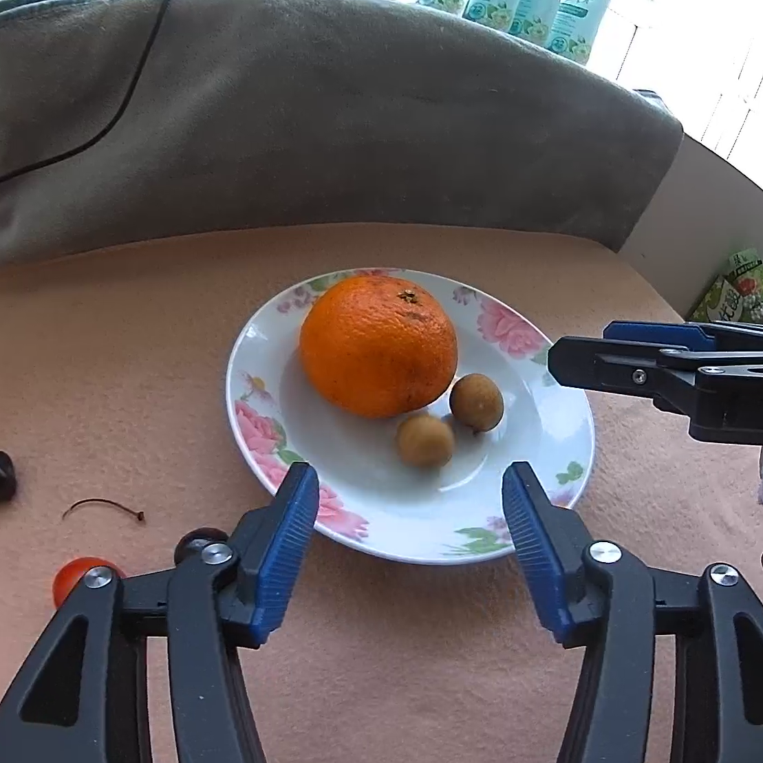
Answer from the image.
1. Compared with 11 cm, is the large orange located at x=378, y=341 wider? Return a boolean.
False
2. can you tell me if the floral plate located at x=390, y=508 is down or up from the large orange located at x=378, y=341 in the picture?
Down
